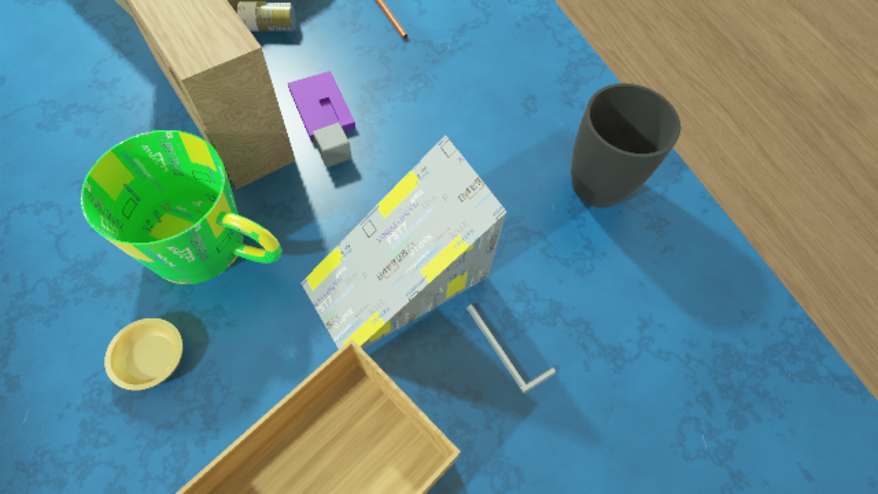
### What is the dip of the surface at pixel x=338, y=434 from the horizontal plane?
0 deg.

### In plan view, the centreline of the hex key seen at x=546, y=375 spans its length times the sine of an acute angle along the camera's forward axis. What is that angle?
58 deg.

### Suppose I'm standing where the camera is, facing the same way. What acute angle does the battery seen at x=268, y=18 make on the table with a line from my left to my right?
1 deg.

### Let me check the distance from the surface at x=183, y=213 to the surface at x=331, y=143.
5.2 inches.

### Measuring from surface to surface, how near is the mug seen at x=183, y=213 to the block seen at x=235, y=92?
0.4 inches.

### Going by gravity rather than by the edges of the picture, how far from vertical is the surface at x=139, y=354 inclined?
90 deg.

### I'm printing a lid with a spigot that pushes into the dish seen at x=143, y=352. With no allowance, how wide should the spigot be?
1.7 inches.

